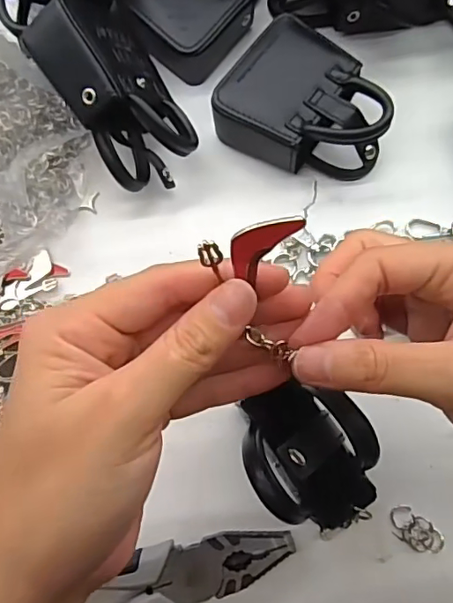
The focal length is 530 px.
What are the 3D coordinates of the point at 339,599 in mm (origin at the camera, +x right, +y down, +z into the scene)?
(59, 155, 276)

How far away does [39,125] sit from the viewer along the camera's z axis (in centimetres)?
33.2

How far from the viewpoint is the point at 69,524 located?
14.8cm

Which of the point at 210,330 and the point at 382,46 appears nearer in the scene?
the point at 210,330

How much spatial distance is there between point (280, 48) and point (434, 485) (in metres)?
0.261

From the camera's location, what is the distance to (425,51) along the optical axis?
1.152 feet

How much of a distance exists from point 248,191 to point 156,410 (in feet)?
0.669

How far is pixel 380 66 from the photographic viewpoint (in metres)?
0.349

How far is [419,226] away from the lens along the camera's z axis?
324 mm

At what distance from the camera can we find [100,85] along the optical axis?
277 millimetres

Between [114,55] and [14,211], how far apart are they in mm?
109

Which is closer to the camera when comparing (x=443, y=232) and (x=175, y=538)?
(x=175, y=538)

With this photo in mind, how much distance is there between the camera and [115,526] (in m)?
0.156

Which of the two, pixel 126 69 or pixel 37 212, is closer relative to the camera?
pixel 126 69

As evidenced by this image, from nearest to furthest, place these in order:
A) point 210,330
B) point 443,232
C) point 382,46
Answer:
point 210,330
point 443,232
point 382,46

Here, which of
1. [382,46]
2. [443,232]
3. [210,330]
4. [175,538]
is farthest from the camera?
[382,46]

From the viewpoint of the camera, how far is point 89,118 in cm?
28.7

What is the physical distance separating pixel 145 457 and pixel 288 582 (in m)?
0.169

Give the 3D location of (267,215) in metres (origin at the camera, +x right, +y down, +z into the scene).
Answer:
(0.025, -0.053, 0.332)

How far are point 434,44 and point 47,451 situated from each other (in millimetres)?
346

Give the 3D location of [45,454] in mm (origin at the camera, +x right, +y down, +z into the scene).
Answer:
(-51, 43, 150)

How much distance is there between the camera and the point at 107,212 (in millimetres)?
336
